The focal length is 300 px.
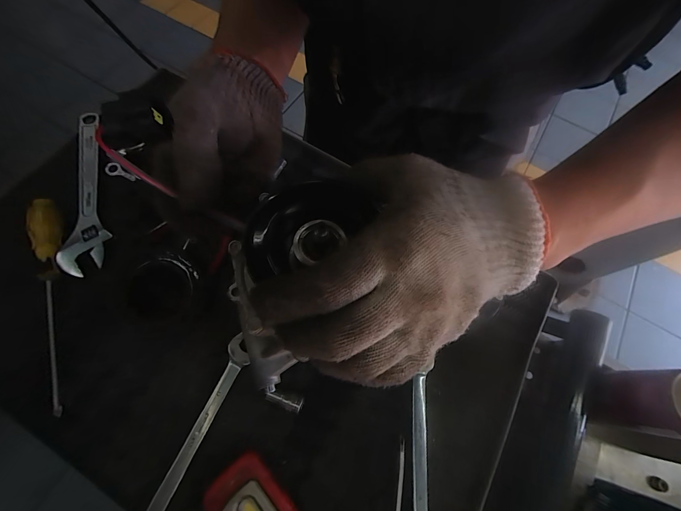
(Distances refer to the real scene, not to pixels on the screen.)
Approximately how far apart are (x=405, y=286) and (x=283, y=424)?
25.5 cm

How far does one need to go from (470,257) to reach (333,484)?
0.919 feet

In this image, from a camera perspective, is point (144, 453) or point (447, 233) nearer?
point (447, 233)

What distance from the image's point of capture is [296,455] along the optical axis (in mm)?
307

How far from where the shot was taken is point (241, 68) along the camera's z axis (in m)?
0.24

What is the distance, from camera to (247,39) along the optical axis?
26.3 cm

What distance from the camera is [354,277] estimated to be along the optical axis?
140 millimetres

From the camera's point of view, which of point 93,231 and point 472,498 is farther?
point 93,231

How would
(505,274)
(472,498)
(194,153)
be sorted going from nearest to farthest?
(505,274)
(194,153)
(472,498)

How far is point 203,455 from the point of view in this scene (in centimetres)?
30.1

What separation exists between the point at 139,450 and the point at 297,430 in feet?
0.51

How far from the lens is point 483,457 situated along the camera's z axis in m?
0.31

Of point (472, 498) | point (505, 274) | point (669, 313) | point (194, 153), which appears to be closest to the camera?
point (505, 274)

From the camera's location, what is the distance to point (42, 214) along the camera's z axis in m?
0.36

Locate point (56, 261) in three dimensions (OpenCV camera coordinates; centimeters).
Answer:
(-32.7, 0.7, 34.8)

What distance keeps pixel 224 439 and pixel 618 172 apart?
388mm

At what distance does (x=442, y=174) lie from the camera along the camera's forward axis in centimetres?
18.0

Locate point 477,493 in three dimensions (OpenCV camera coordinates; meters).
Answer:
(0.138, 0.238, 0.302)

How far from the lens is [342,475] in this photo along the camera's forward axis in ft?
0.99

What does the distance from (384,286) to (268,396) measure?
0.23 m

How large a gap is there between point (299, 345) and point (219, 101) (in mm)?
179

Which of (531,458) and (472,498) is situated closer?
(472,498)

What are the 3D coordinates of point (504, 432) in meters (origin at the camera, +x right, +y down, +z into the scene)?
(0.176, 0.190, 0.322)
